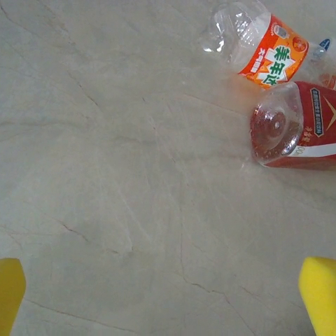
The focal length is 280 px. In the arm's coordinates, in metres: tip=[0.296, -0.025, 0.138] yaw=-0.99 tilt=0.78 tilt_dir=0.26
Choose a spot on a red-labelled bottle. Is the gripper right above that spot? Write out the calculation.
Red-labelled bottle: pixel (320, 136)
Spot straight below the gripper: (112, 260)
Error right in the image ≈ 0.138 m
Error up in the image ≈ 0.085 m
Image right, in the arm's axes = (cos(yaw), sin(yaw)) = (cos(-0.99), sin(-0.99)) = (0.549, -0.836)
Image up, in the arm's axes = (-sin(yaw), cos(yaw)) = (0.836, 0.549)
Move = error right × image right + error up × image up = 0.138 × (0.549, -0.836) + 0.085 × (0.836, 0.549) = (0.147, -0.069) m
New position = tip + move = (0.296, -0.025) + (0.147, -0.069) = (0.443, -0.094) m
Length of the move = √(0.147² + (-0.069)²) = 0.162 m
Lined up (within 0.02 m)? 0.162 ≥ 0.02, so no
